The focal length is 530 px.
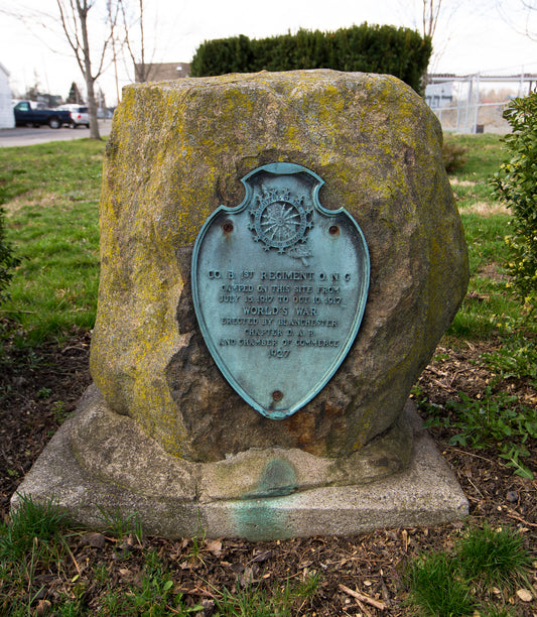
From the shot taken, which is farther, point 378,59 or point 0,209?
point 378,59

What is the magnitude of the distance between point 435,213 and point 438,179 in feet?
0.48

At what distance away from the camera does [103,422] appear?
2.72 meters

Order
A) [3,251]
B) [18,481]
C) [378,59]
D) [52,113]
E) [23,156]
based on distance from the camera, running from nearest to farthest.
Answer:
[18,481] → [3,251] → [378,59] → [23,156] → [52,113]

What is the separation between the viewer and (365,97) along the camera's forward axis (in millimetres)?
2238

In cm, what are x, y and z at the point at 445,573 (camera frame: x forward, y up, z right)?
(218, -109, 73)

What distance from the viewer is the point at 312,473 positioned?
2486mm

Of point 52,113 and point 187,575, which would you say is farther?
point 52,113

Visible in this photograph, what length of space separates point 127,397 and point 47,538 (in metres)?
0.71

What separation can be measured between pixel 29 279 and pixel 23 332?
4.30 feet

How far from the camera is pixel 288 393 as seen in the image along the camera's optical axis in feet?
8.09

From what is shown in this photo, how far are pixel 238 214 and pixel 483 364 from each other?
2495mm

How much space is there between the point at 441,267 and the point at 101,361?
68.6 inches

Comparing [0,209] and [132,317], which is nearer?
[132,317]

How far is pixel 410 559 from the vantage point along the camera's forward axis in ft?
7.61

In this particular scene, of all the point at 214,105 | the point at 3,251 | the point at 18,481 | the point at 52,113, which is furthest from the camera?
the point at 52,113

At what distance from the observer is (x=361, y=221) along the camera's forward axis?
2.28 m

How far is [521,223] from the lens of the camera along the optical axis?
3.34 m

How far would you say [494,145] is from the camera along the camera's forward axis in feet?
46.3

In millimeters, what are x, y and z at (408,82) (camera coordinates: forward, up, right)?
(10711, 4601, 2848)

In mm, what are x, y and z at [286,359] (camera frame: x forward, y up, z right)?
(2453, -237, 84)

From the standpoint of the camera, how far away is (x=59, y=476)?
2559 mm

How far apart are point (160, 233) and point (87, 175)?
10506mm
